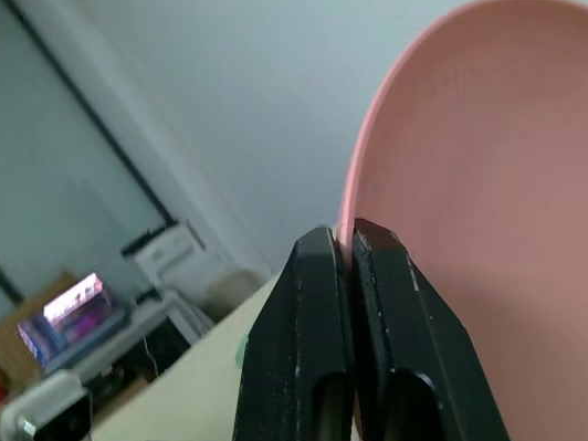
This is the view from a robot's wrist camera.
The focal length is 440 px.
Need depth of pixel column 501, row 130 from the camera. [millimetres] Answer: ~140 millimeters
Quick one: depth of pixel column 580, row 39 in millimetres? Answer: ~144 millimeters
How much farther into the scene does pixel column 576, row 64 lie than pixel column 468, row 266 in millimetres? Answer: ~26 millimeters
